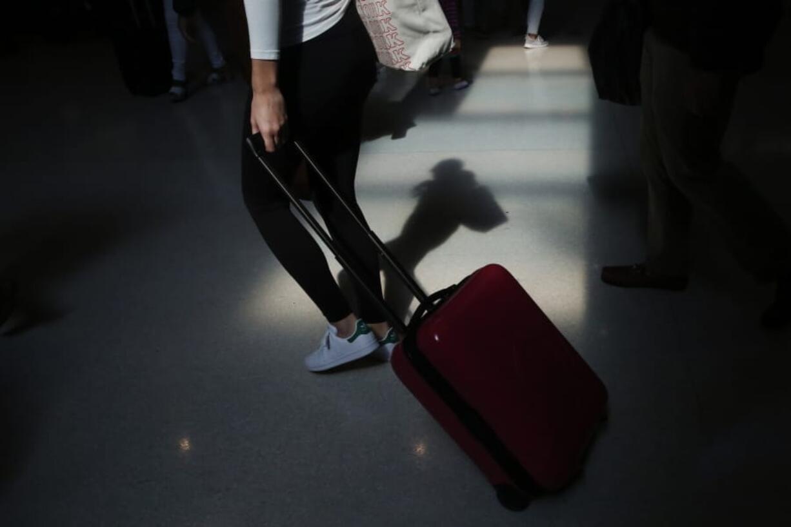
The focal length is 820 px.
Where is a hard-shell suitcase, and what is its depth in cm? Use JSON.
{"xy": [489, 370], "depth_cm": 186.8}
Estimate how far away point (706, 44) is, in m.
1.939
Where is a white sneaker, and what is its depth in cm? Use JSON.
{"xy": [342, 348], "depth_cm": 238.6}
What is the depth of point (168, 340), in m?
2.684
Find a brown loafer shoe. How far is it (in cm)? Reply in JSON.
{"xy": [640, 278], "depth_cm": 262.8}
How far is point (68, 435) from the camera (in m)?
2.385
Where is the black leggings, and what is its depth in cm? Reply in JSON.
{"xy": [335, 147], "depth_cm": 217.3}
